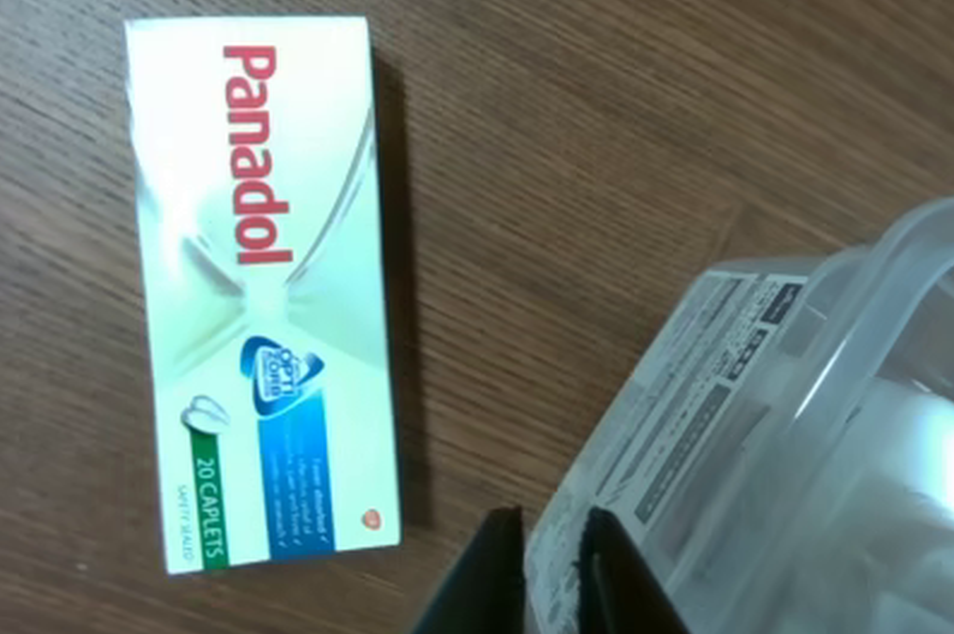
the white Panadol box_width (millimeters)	49
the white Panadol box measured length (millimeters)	118
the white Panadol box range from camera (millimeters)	167
